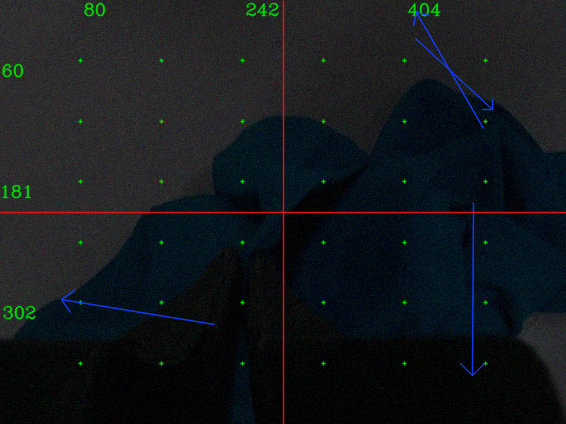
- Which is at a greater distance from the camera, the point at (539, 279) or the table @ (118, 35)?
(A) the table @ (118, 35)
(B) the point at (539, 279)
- (A) the table @ (118, 35)
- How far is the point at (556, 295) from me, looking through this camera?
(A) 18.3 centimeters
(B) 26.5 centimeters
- (B) 26.5 centimeters
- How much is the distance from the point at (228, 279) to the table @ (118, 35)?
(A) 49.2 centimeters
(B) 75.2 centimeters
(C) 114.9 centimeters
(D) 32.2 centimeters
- (D) 32.2 centimeters
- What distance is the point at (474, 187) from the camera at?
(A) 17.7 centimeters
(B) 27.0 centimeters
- (B) 27.0 centimeters
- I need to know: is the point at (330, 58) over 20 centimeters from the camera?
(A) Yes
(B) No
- (A) Yes
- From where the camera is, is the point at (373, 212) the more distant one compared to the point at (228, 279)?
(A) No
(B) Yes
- (B) Yes
